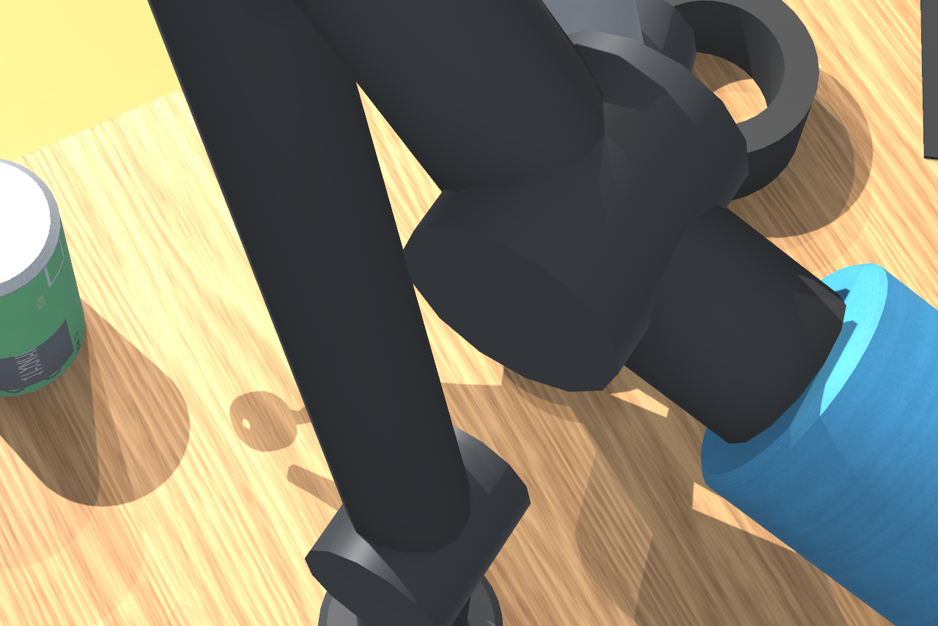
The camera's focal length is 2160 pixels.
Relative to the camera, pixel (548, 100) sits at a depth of 20.7 inches.
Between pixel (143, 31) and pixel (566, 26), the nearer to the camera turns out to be pixel (566, 26).
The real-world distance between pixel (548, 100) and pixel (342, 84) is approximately 4.4 inches.
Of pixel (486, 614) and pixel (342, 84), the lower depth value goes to pixel (342, 84).
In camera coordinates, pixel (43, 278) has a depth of 38.2 inches.
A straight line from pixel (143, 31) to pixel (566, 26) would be 41.8 inches long.
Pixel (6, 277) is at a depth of 37.6 inches.
